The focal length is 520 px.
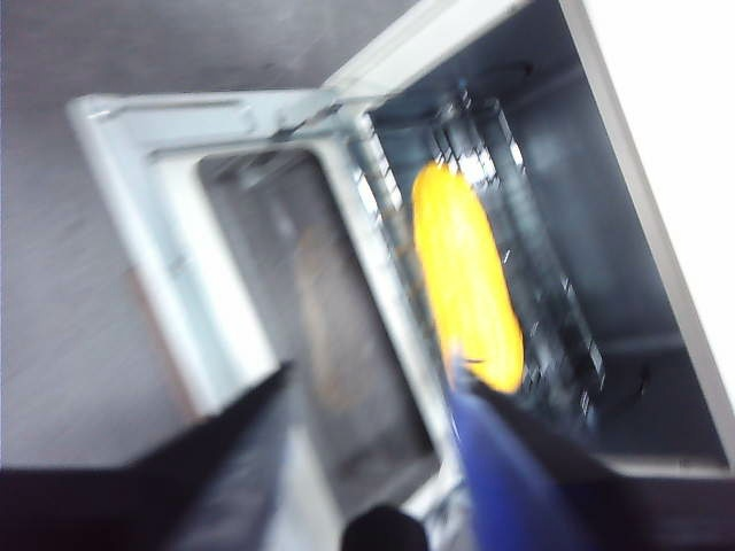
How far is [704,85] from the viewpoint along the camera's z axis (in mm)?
224

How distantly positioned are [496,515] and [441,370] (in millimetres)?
248

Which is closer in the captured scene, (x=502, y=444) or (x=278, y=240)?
(x=502, y=444)

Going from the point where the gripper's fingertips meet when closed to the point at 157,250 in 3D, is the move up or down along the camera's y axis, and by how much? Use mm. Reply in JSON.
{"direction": "up", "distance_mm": 36}

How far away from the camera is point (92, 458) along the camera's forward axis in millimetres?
229

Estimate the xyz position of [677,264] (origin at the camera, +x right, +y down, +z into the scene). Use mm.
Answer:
(133, -4, 231)

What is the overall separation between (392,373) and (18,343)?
21.8cm

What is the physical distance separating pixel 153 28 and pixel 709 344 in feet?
1.08

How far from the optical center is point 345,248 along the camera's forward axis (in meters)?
0.36

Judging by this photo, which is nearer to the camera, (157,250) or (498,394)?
(498,394)

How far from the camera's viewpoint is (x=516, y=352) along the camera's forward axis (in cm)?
27.0

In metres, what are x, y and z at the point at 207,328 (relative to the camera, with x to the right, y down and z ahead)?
(-0.076, 0.025, 0.233)

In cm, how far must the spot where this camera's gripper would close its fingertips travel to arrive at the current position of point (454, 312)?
14.2

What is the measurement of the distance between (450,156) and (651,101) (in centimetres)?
20.6

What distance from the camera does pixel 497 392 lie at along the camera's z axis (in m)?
0.11

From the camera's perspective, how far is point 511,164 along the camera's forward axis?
1.484 ft

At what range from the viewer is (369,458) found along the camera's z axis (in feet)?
1.09

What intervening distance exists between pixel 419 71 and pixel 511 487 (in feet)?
0.84

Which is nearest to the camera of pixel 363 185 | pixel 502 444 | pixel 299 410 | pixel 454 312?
pixel 502 444

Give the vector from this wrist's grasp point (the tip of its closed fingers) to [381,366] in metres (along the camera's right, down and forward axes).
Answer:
(0.004, 0.038, 0.222)

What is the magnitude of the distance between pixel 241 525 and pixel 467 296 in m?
0.19

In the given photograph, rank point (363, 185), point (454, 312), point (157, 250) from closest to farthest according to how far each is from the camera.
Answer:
point (157, 250), point (454, 312), point (363, 185)

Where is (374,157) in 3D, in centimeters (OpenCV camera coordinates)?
(-0.1, -7.5, 33.4)

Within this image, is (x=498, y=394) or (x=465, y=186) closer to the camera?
(x=498, y=394)

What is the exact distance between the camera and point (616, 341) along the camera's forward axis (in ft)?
1.51

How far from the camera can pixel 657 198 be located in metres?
0.22

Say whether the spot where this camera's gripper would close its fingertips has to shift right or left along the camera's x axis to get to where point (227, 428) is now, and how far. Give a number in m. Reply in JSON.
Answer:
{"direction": "left", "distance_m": 0.026}
